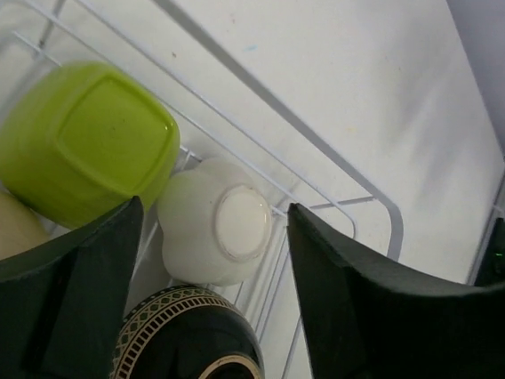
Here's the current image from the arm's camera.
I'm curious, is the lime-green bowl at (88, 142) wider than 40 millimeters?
Yes.
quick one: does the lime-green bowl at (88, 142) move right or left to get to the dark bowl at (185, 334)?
Right.
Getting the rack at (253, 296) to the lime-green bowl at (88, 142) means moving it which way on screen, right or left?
Left.
